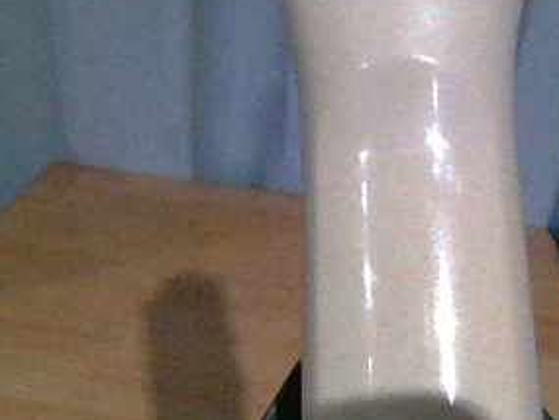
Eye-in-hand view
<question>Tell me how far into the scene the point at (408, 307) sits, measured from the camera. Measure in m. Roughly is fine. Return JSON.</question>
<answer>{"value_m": 0.07}</answer>
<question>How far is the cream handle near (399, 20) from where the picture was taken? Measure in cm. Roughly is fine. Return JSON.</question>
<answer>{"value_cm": 8}</answer>
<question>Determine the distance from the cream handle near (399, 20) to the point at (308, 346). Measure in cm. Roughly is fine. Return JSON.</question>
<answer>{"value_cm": 3}</answer>
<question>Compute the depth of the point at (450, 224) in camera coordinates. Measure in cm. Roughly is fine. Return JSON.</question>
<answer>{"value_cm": 7}</answer>
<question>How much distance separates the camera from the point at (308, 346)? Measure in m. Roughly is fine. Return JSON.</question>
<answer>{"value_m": 0.08}</answer>
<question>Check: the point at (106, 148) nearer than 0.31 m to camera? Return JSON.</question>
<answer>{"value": false}</answer>
